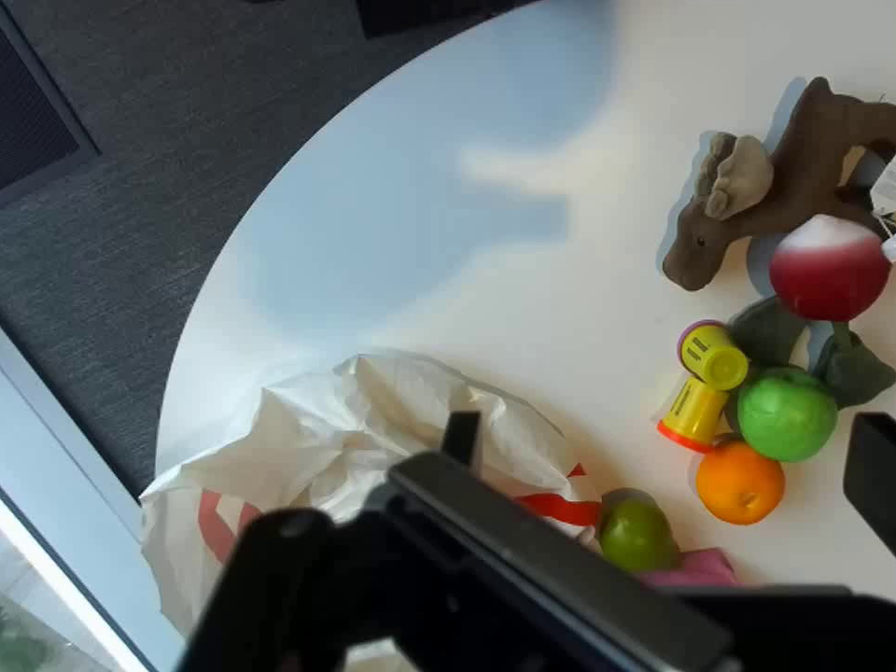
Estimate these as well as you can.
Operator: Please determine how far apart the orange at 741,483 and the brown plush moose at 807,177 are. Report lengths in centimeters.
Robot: 25 cm.
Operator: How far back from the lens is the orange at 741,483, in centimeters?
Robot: 58 cm.
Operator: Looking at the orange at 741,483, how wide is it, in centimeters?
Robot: 7 cm.
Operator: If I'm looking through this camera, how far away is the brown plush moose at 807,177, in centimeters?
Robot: 50 cm.
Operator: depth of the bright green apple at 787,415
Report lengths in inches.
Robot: 21 in.
